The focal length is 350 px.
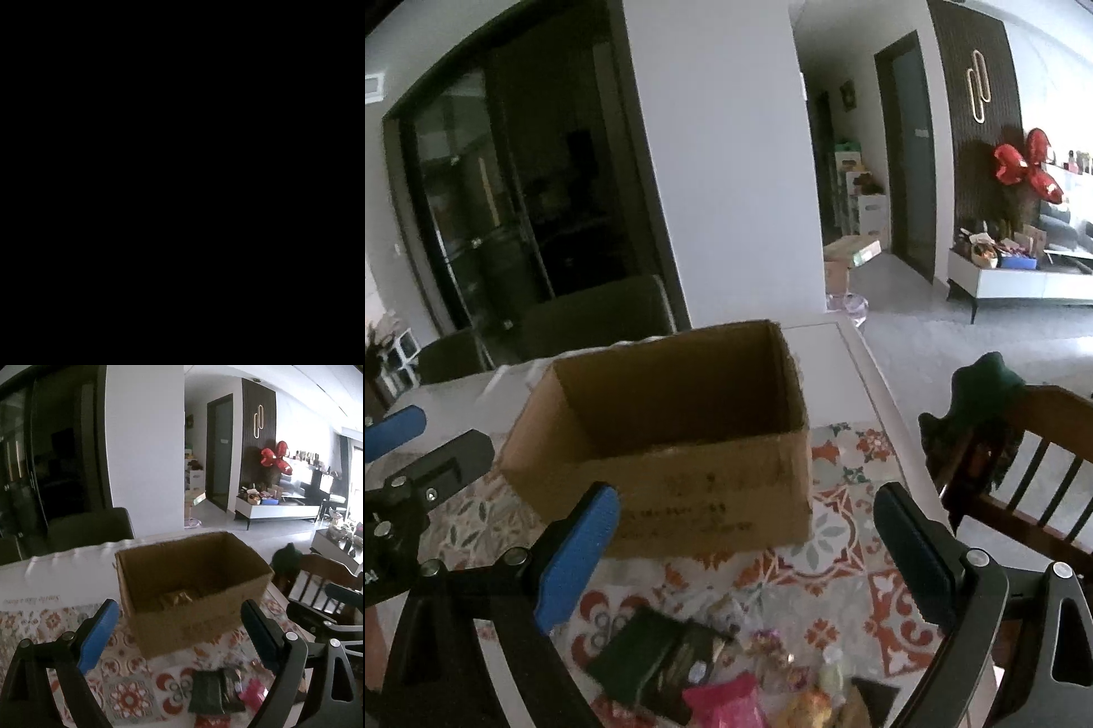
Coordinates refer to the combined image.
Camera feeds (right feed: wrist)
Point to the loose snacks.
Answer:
(727, 703)

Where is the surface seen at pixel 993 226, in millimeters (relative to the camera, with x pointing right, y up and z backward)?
(1773, 976, -1703)

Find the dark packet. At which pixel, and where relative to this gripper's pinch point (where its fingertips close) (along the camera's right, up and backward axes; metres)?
(657, 654), offset (-0.067, -0.179, -0.067)

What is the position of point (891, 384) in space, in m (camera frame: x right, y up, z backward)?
(0.786, -0.092, -1.542)

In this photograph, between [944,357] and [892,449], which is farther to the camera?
[944,357]

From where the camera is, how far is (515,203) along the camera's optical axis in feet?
4.228

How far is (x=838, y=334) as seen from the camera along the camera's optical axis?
0.565m

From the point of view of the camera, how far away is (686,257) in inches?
53.33

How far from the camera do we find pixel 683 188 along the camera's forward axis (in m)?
1.197

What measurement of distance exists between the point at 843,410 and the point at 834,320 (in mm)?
247

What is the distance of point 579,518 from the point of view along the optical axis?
0.282 ft

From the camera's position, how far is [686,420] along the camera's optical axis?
0.371m

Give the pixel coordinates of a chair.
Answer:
[1078,475]

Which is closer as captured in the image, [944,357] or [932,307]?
[944,357]

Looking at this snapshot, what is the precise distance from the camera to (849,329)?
22.46 inches

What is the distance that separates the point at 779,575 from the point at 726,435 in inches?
6.67

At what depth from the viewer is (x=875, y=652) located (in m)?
0.177

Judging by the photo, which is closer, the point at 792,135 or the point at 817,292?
the point at 792,135

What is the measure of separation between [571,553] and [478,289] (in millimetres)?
2085

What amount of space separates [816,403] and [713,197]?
1059mm
